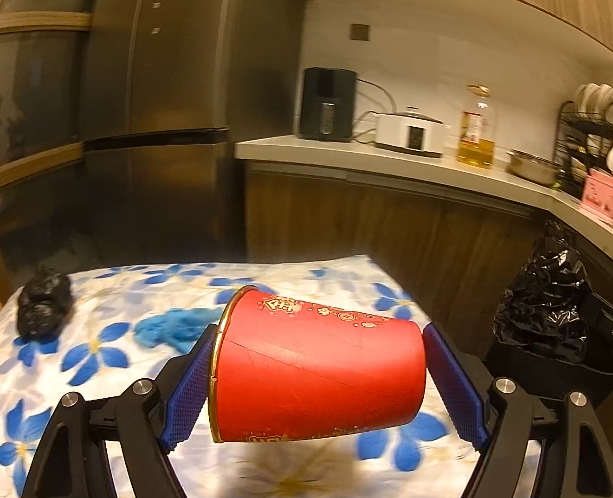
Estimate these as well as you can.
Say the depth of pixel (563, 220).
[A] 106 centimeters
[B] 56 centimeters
B
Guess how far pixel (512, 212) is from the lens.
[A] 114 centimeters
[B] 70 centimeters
B
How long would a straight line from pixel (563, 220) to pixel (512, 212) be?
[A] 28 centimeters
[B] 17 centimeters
B
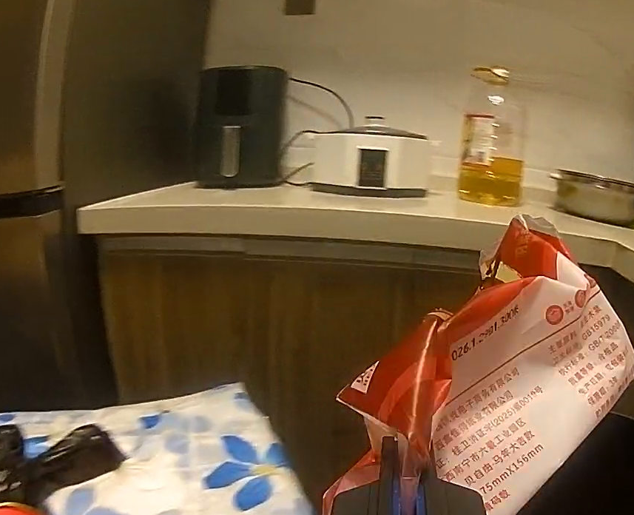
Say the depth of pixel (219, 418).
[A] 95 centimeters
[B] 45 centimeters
B
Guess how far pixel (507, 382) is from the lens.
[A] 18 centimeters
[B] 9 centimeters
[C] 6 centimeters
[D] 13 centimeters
D
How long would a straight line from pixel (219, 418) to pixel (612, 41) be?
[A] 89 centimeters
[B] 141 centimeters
B
